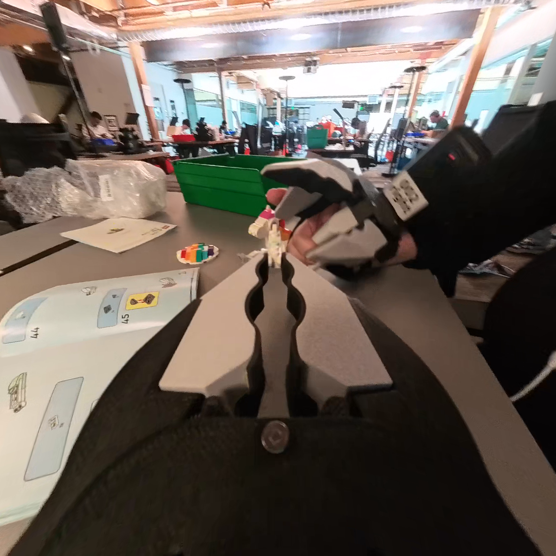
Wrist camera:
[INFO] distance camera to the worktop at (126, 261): 14.1 inches
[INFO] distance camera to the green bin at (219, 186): 21.0 inches
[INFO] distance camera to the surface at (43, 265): 13.7 inches
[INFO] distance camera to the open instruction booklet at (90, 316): 9.1 inches
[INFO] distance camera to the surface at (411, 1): 148.2 inches
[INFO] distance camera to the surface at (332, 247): 5.7 inches
